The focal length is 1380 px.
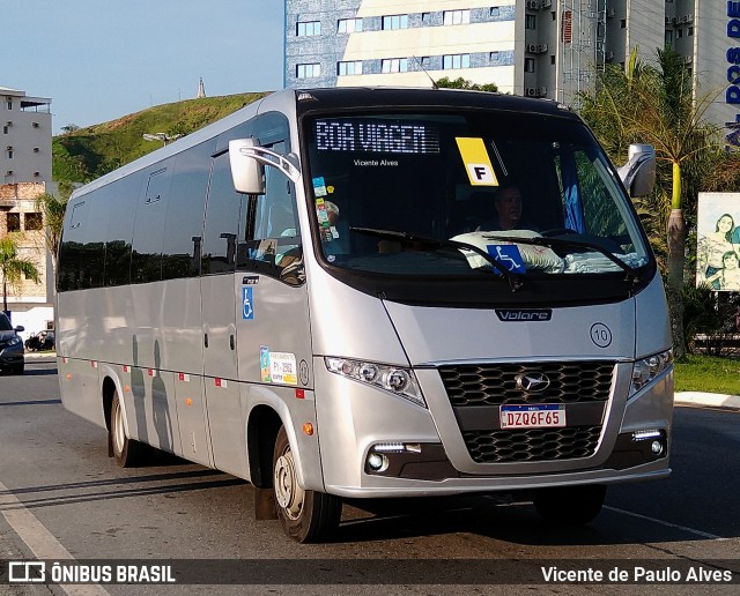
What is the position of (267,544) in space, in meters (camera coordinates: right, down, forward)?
(-0.67, 1.61, 9.03)

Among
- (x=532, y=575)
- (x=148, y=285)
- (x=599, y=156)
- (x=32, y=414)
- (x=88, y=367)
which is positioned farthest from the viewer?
(x=32, y=414)

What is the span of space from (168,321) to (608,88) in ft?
102

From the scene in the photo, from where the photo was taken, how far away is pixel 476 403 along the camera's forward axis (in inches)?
315

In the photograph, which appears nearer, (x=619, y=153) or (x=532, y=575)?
(x=532, y=575)

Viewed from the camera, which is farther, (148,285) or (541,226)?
(148,285)

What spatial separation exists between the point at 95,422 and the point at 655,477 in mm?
8253

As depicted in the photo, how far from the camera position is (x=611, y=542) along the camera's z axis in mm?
8891

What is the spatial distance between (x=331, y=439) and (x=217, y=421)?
2.48m

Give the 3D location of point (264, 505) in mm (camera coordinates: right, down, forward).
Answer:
(-754, 1478, 9859)

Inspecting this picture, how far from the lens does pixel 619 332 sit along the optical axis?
838 centimetres

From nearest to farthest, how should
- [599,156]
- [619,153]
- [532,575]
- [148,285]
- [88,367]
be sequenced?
[532,575] → [599,156] → [148,285] → [88,367] → [619,153]

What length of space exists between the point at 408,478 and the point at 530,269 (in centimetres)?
149

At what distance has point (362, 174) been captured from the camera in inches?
344

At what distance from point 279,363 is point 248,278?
0.99 meters

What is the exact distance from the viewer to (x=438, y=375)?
7965 mm

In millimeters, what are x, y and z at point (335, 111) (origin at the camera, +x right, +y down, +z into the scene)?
(-222, -1216, 9016)

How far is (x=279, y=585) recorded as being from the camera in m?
7.71

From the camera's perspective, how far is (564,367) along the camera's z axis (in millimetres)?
8164

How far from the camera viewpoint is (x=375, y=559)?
841 cm

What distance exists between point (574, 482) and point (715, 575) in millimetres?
960

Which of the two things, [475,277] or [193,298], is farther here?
[193,298]

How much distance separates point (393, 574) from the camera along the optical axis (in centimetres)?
796
